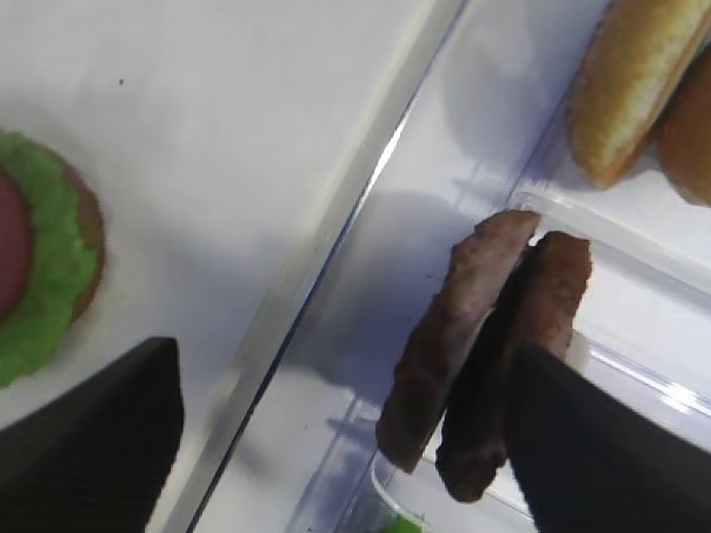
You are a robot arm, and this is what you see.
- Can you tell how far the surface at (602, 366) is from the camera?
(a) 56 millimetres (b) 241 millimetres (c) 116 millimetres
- (b) 241 millimetres
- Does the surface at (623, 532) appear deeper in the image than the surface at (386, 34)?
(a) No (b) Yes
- (a) No
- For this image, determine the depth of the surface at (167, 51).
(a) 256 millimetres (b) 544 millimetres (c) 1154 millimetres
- (a) 256 millimetres
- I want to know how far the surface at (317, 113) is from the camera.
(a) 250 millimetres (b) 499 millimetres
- (a) 250 millimetres
